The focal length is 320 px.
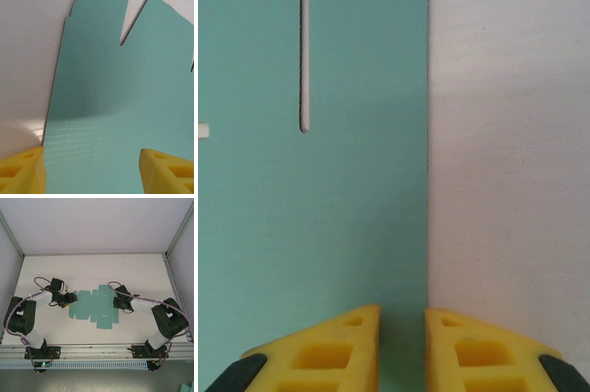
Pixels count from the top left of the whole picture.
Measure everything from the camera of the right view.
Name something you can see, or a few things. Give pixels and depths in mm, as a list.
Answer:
- card (258, 245): 90 mm

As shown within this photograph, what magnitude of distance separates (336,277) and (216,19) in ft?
0.270

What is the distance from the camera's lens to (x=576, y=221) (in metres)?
0.081

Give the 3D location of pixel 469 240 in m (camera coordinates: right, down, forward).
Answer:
(0.020, 0.012, 0.086)

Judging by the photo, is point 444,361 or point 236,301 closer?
point 444,361

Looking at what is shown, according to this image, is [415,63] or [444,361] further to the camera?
[415,63]

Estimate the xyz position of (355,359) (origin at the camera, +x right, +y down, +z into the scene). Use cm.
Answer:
(-0.8, 3.2, 6.3)

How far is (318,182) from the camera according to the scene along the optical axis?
8.6cm

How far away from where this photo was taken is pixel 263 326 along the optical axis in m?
0.092

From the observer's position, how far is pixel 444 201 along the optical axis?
86 mm

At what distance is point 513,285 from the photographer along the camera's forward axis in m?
0.084

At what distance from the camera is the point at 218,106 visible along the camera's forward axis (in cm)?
9.1

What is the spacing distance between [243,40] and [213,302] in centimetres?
7.6

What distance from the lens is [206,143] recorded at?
9.2cm

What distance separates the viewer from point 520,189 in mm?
84

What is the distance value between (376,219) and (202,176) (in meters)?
0.052
